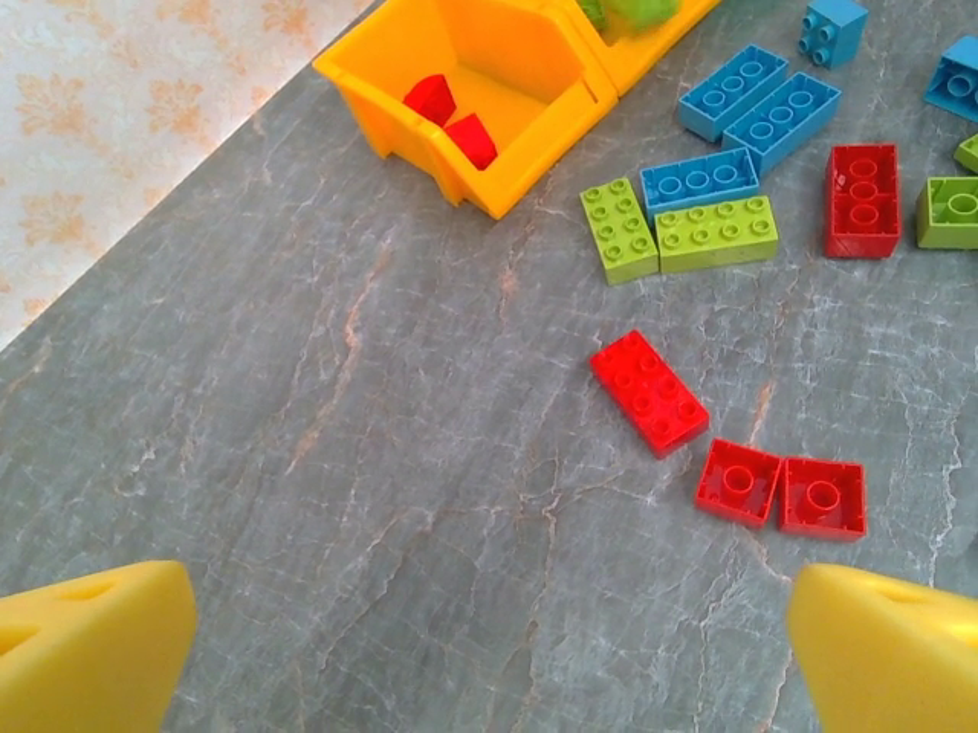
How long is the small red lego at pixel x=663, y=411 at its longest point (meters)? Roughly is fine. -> 0.06 meters
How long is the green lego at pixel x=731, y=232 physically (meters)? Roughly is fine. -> 0.06 meters
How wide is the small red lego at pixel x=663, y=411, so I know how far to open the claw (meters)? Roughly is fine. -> 0.03 meters
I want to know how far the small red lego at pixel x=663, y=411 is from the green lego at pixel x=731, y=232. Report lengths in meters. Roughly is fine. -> 0.12 meters
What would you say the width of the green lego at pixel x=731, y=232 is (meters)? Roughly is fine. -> 0.04 meters
